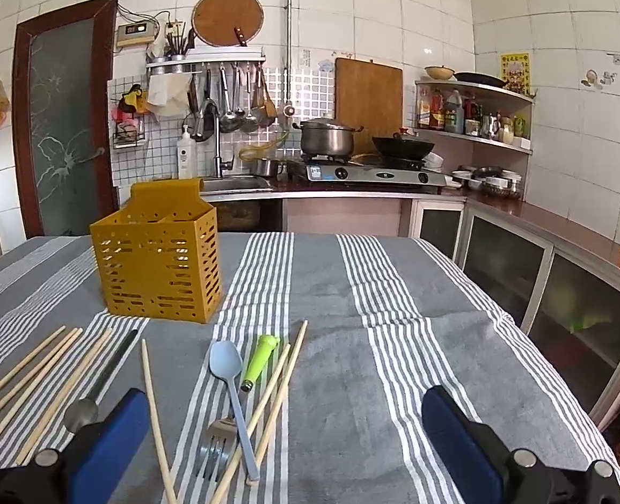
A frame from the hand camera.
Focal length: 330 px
the surface at <363, 57> distance from lens:
1.70 m
Euclidean the surface at <113, 380>–the surface at <174, 176>:
1.55 m
the surface at <76, 392> z distance from camera:
0.24 m
the surface at <498, 183> camera distance:
1.61 m
viewer distance to the surface at <174, 176>:
1.62 m
the surface at <499, 56> depth (from camera):
1.67 m
